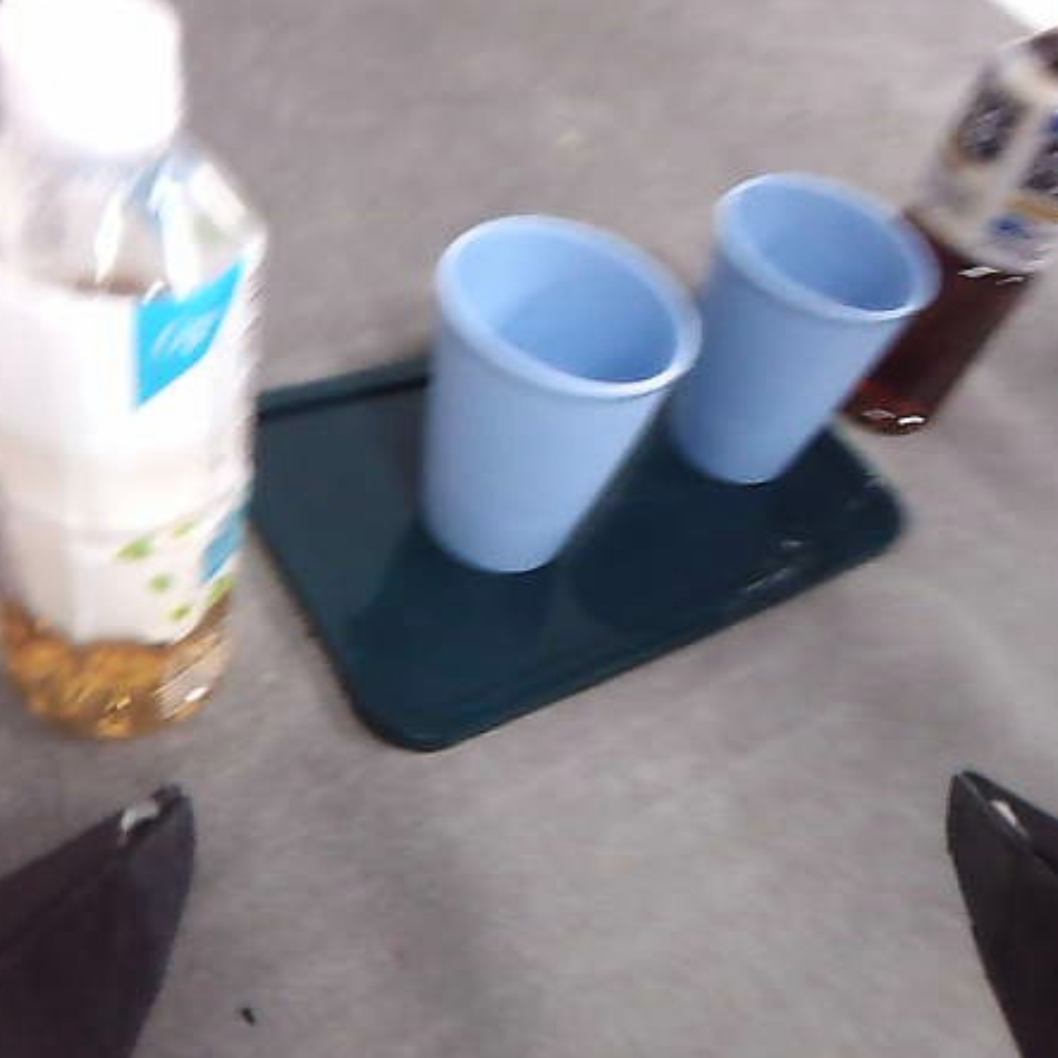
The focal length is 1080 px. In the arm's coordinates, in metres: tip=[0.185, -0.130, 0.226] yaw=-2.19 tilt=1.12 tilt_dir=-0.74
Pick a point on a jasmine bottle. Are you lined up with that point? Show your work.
Jasmine bottle: pixel (91, 385)
Where the gripper would land if lowered straight down: below the image
Gap right in the image ≈ -0.088 m
Gap up in the image ≈ 0.110 m
Image right, in the arm's axes = (cos(yaw), sin(yaw)) = (cos(-2.19), sin(-2.19)) = (-0.580, -0.814)
Image up, in the arm's axes = (-sin(yaw), cos(yaw)) = (0.814, -0.580)
Move = gap right × image right + gap up × image up = -0.088 × (-0.580, -0.814) + 0.110 × (0.814, -0.580) = (0.141, 0.008) m
Goal = tip + move = (0.185, -0.130) + (0.141, 0.008) = (0.326, -0.122) m
Distance to move = √(0.141² + 0.008²) = 0.141 m
Lined up (within 0.02 m)? 0.141 ≥ 0.02, so no
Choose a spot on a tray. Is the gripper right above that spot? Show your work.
Tray: pixel (483, 667)
Where the gripper would land if lowered straight down: below the image
Gap right in the image ≈ 0.014 m
Gap up in the image ≈ 0.167 m
Image right, in the arm's axes = (cos(yaw), sin(yaw)) = (cos(-2.19), sin(-2.19)) = (-0.580, -0.814)
Image up, in the arm's axes = (-sin(yaw), cos(yaw)) = (0.814, -0.580)
Move = gap right × image right + gap up × image up = 0.014 × (-0.580, -0.814) + 0.167 × (0.814, -0.580) = (0.128, -0.108) m
Goal = tip + move = (0.185, -0.130) + (0.128, -0.108) = (0.313, -0.238) m
Distance to move = √(0.128² + (-0.108)²) = 0.167 m
Lined up (within 0.02 m)? 0.167 ≥ 0.02, so no
